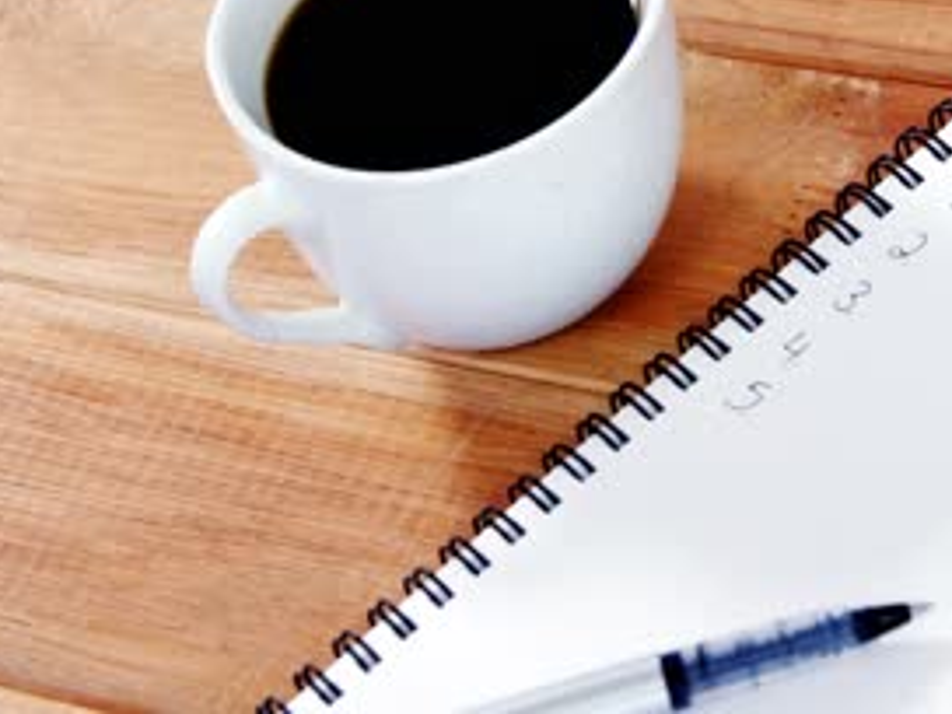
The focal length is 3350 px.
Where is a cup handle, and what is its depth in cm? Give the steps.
Location: (267, 323)
Edge pixels: (208, 218), (393, 348)
Size in pixels = sqrt((393 - 208)**2 + (348 - 218)**2) = 226 px
True size ~ 4.4 cm
Depth = focal length * true size / size in pixels = 3350 * 4.4 / 226 = 65.2 cm
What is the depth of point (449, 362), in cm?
68.8
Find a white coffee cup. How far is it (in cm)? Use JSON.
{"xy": [470, 208], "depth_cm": 63.3}
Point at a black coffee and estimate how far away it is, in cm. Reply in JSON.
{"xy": [449, 40], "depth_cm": 67.0}
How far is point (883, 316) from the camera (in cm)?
66.2
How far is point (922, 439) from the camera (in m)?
0.643
